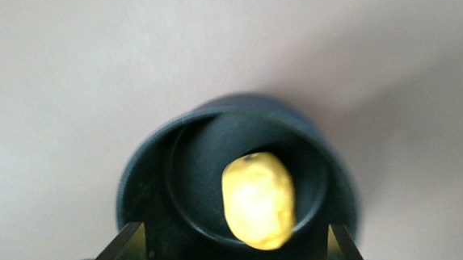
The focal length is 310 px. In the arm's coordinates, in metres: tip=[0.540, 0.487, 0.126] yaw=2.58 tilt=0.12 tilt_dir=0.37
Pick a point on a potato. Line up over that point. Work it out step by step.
Potato: at (258, 200)
Going straight down, the gripper lands at: (253, 171)
Error right in the picture ≈ 0.004 m
Error up in the picture ≈ -0.022 m
Picture right, in the arm's axes = (cos(yaw), sin(yaw)) = (cos(2.58), sin(2.58)) = (-0.846, 0.533)
Picture up, in the arm's axes = (-sin(yaw), cos(yaw)) = (-0.533, -0.846)
Move = error right * picture right + error up * picture up = 0.004 * (-0.846, 0.533) + (-0.022) * (-0.533, -0.846) = (0.008, 0.021) m
Goal = tip + move = (0.540, 0.487) + (0.008, 0.021) = (0.548, 0.508) m
Distance to move = sqrt(0.008^2 + 0.021^2) = 0.022 m
Lined up before the move (within 0.02 m)? 0.022 >= 0.02, so no
